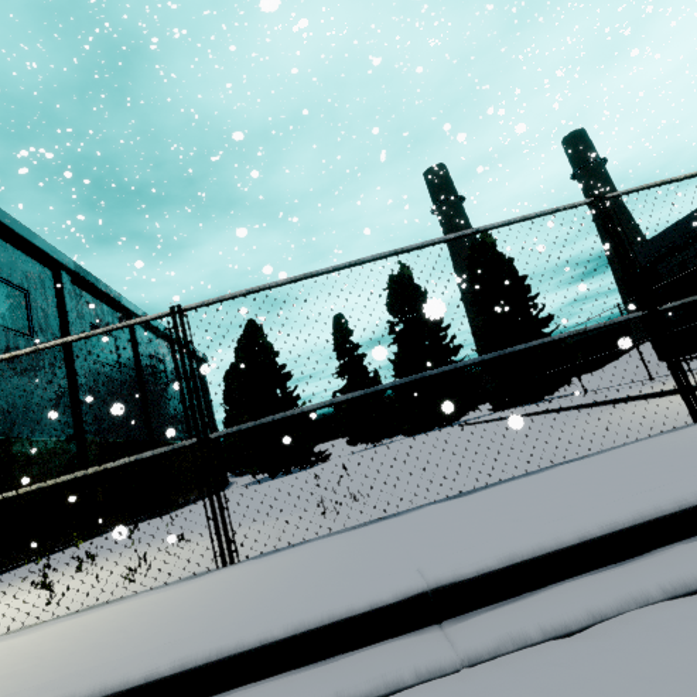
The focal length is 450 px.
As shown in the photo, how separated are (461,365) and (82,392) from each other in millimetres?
25610

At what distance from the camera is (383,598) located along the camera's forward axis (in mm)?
2650

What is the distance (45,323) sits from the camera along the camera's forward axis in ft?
78.7

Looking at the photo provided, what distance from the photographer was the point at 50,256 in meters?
24.5

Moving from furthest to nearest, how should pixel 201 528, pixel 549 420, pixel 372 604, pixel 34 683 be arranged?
pixel 549 420
pixel 201 528
pixel 34 683
pixel 372 604

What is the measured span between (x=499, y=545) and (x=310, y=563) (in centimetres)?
176

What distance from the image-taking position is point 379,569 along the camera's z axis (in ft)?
10.7

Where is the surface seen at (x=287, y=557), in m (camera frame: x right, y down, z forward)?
(-0.60, 2.05, 4.50)

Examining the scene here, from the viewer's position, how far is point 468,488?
5.36 meters

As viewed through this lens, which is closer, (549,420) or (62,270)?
(549,420)

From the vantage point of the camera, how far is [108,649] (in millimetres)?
3166

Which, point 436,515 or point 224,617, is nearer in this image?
point 224,617

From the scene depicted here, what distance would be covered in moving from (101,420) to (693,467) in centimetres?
2994

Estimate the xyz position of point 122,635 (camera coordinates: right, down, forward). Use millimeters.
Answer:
(-1713, 2163, 3451)

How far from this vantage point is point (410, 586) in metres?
2.68

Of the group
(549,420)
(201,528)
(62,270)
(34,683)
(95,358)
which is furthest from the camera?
(95,358)

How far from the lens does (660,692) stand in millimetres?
1742

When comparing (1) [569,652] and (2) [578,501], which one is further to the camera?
(2) [578,501]

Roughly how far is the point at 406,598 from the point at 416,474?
7.33 metres

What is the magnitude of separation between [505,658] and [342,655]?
867 millimetres

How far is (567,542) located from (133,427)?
111ft

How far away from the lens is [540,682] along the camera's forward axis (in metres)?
1.98

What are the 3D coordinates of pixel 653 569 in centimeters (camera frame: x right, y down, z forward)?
(162, 117, 251)
